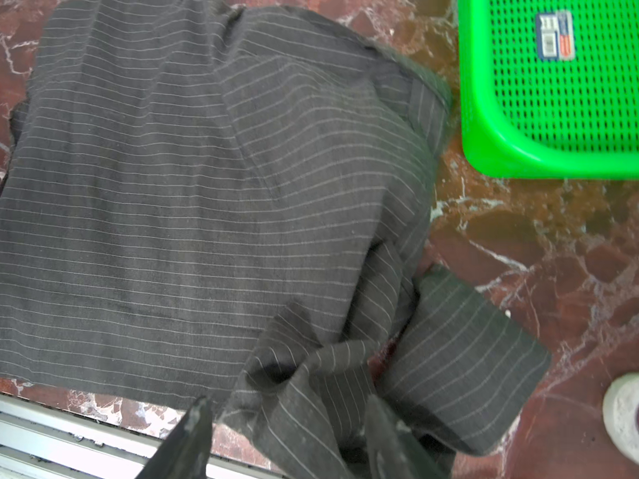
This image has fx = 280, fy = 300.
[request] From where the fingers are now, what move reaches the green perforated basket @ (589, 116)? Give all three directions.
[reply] Right by 318 mm, then up by 74 mm, then forward by 250 mm.
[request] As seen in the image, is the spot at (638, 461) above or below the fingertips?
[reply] Below.
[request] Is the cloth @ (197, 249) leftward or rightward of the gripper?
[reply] Left.
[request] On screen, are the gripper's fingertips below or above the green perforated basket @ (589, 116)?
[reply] Below.
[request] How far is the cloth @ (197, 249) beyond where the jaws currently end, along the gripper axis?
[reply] 214 mm.
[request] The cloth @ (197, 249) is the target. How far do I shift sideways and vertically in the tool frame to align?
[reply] Left by 93 mm, then down by 50 mm.
